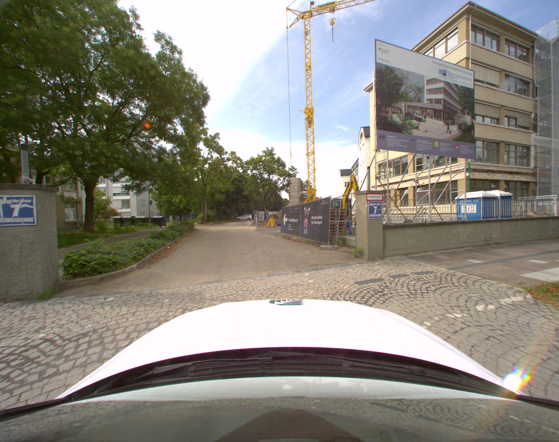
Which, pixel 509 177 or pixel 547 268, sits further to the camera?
pixel 509 177

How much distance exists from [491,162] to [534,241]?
19.1 meters

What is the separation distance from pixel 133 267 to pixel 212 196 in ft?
104

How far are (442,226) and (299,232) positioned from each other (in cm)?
616

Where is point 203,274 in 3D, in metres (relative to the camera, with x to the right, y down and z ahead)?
(-1.99, 1.35, 5.22)

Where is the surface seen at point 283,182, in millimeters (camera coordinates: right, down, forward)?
(60, -5596, 32022)

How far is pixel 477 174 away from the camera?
70.6 ft

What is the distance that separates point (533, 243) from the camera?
8.27 meters

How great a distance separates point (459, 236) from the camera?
7.41 meters

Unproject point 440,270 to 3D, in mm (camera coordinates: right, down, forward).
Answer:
(3893, 1234, 5173)

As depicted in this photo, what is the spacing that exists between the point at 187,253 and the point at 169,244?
166 centimetres

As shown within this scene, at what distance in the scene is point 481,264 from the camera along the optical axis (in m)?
5.50

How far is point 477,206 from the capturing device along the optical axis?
32.0 ft

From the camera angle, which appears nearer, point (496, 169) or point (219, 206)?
point (496, 169)

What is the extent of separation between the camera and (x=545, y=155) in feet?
85.2

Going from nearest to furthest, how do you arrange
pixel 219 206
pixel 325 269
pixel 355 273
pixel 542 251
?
pixel 355 273 < pixel 325 269 < pixel 542 251 < pixel 219 206

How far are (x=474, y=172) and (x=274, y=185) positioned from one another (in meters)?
26.7

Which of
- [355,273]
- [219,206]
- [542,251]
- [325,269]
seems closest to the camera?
[355,273]

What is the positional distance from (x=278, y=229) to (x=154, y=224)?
15229 millimetres

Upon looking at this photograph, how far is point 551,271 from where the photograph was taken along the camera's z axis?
4.87m

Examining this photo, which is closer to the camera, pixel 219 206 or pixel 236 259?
pixel 236 259

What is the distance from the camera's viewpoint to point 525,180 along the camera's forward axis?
963 inches

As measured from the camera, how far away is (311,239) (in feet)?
32.2
